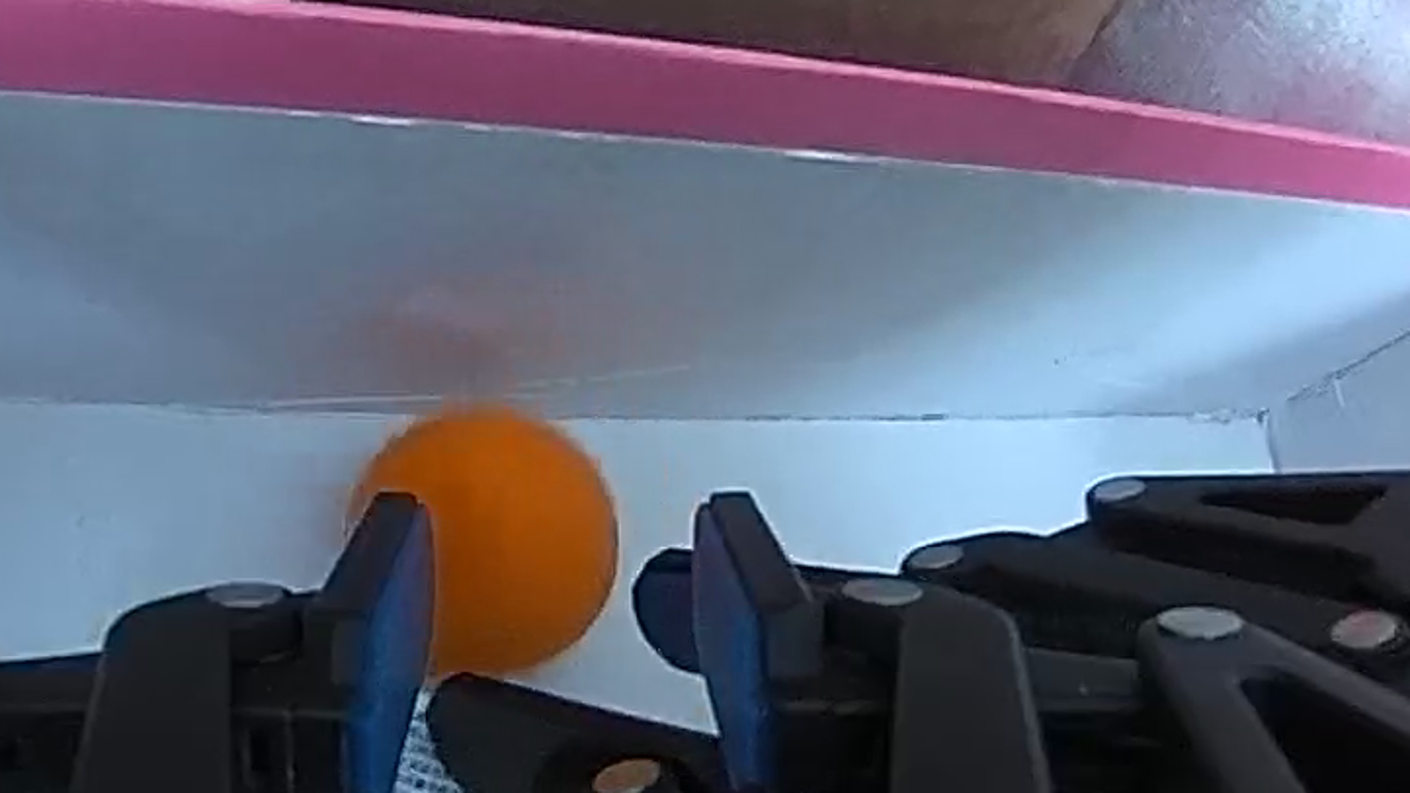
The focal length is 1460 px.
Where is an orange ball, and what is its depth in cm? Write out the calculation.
Pixel: (518, 504)
Endpoints: (438, 414), (554, 655)
Span in the image = √((554 − 438)² + (655 − 414)²) = 267 px
Physical span ≈ 3.8 cm
Distance = focal length × physical span ÷ span in the image = 1460 × 3.8 ÷ 267 = 20.8 cm
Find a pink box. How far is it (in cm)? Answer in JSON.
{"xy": [106, 276], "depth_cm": 17.8}
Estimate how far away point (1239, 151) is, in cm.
18.2
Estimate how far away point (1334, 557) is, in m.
0.149
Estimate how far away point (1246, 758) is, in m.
0.074
